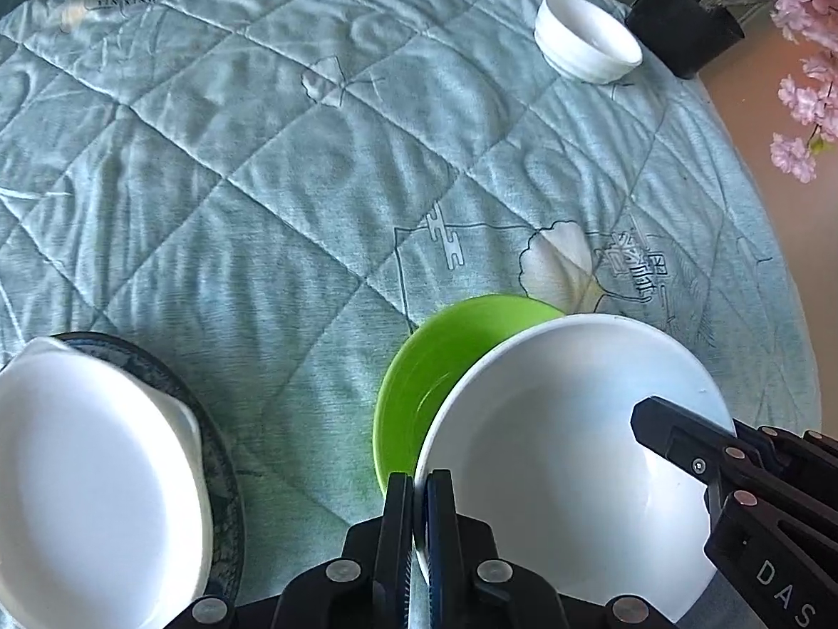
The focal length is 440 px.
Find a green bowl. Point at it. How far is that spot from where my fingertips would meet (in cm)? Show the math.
Where the fingertips would meet: at (422, 483), depth ≈ 13.1 cm
Green bowl: at (456, 336), depth ≈ 18.8 cm
Ahead = object depth − fingertip depth = 18.8 − 13.1 = 5.7 cm
Right of the fingertips ≈ 1.4 cm
Down from the fingertips ≈ -4.9 cm
Straight-line distance = √(ahead² + right² + down²) = √(5.7² + 1.4² + (-4.9)²) = 7.6 cm
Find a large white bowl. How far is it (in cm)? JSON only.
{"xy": [543, 455], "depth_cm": 15.4}
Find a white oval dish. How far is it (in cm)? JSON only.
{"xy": [571, 36], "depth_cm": 25.8}
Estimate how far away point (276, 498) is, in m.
0.199
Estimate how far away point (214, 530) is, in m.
0.177
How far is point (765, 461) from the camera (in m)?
0.112
